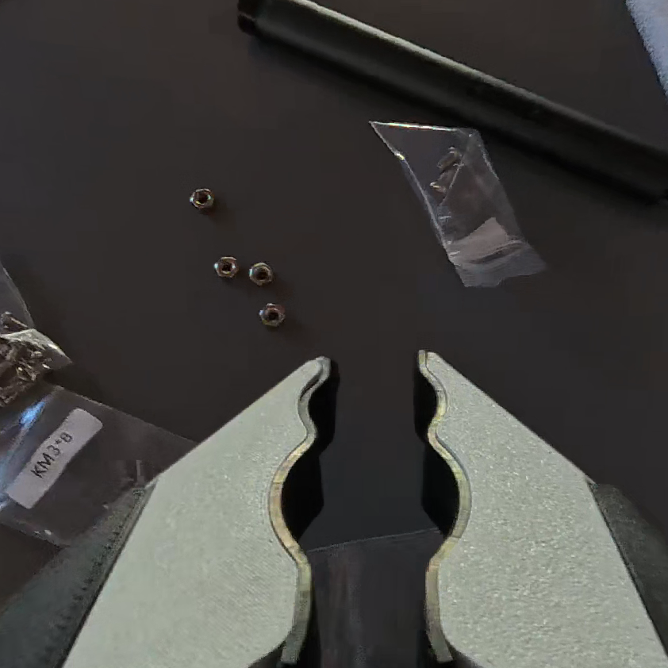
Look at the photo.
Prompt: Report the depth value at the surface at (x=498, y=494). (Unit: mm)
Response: Maybe 89 mm.

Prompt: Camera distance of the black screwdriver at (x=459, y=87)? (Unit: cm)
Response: Somewhere near 21.4 cm.

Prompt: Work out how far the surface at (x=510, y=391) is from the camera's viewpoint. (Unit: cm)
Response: It's about 18.4 cm away.

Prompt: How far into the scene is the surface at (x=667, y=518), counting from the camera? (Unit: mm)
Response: About 165 mm.

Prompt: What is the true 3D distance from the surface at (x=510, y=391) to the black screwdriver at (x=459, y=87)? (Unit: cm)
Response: Best guess: 10.0 cm.

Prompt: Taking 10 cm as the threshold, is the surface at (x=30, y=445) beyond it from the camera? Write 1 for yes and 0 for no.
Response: 1

